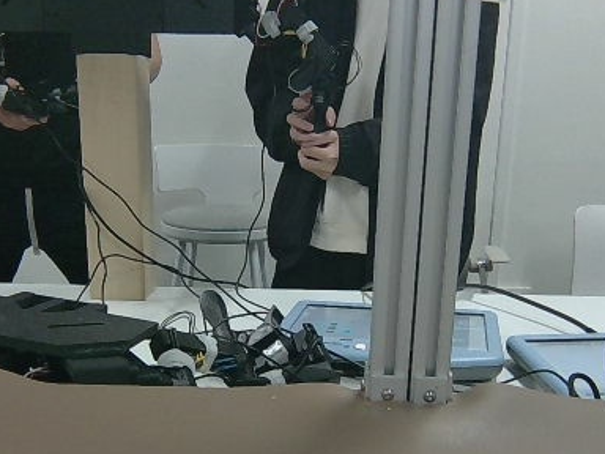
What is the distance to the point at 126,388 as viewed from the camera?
60.1 centimetres

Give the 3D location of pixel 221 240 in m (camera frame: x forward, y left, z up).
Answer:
(2.144, 0.238, -0.040)

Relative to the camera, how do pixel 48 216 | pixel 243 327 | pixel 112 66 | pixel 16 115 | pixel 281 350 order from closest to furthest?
pixel 281 350
pixel 243 327
pixel 112 66
pixel 16 115
pixel 48 216

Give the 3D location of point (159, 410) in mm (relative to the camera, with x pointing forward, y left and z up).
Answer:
(559, 111, -143)

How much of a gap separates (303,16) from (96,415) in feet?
2.644

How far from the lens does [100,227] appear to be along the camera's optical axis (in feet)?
3.890

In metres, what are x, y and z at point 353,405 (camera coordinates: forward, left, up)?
(0.572, -0.041, -0.142)

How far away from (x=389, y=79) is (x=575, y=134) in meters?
2.161

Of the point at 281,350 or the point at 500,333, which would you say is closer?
the point at 281,350

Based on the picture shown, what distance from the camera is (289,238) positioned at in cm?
149.7

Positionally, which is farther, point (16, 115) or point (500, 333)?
point (16, 115)

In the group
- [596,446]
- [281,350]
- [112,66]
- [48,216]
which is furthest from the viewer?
[48,216]

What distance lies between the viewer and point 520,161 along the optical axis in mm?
2528

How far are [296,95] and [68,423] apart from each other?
3.109ft

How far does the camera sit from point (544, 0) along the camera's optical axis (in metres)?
2.431

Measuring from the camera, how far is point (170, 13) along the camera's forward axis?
1139mm

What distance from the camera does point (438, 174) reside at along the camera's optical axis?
0.541m

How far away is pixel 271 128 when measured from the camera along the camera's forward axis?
1488 mm

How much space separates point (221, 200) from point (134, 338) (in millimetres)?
1793

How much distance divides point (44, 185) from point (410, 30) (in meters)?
1.370

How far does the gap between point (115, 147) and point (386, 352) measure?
0.742 metres

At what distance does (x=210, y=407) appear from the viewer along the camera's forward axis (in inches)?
22.29
